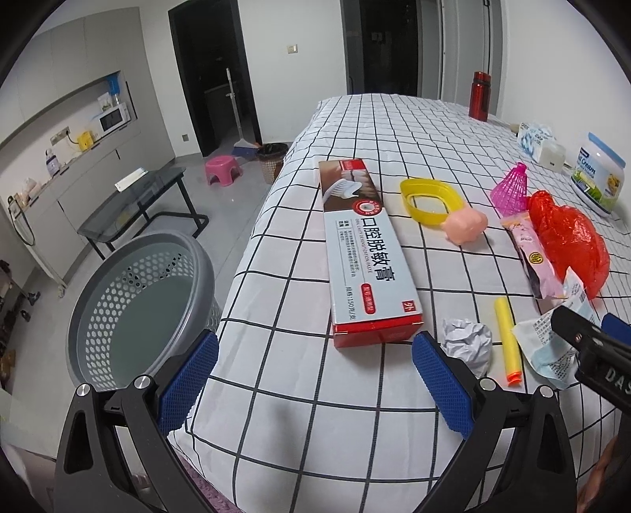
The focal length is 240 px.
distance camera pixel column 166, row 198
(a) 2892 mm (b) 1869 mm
b
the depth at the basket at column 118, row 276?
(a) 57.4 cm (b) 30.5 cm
b
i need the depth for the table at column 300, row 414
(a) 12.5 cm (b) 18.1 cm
a
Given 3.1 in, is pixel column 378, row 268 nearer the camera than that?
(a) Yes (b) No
b
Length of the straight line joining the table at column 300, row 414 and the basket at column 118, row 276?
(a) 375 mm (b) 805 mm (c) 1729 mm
a
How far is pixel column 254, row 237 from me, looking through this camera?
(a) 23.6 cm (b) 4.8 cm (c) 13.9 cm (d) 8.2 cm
a
